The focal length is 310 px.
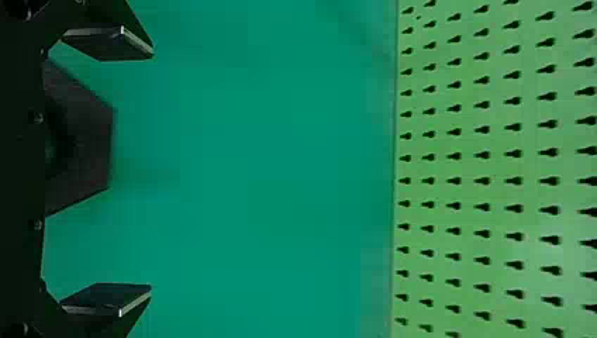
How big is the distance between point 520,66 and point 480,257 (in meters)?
0.364

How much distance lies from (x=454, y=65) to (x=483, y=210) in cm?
31.2

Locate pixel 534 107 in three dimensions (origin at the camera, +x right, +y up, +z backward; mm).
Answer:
(423, 116, -542)

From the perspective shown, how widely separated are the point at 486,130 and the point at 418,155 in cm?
13.6

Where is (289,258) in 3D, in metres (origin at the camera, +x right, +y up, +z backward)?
(-0.016, -0.129, -0.454)

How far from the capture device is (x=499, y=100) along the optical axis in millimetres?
576

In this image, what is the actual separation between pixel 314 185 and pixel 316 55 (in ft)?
0.692

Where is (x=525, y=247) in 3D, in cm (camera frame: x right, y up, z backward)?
(39.8, -13.3, -52.9)

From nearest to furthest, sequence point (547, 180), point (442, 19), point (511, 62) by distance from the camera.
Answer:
1. point (547, 180)
2. point (511, 62)
3. point (442, 19)

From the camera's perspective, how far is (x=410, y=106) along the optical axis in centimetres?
68.2

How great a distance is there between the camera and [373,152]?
61.9cm

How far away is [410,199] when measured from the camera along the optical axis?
661 millimetres

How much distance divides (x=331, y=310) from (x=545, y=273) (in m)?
0.367

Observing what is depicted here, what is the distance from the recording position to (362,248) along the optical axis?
592mm

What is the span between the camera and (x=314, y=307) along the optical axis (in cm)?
49.4

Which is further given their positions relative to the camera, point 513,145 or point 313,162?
point 513,145

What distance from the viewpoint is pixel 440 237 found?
617 mm

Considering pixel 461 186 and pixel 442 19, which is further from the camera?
pixel 442 19

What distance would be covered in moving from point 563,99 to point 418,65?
0.895 ft

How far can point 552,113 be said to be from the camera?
52.5cm

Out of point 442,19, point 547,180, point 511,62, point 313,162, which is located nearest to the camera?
point 313,162

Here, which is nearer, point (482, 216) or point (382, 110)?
point (482, 216)

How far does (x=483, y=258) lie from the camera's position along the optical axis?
0.579 metres
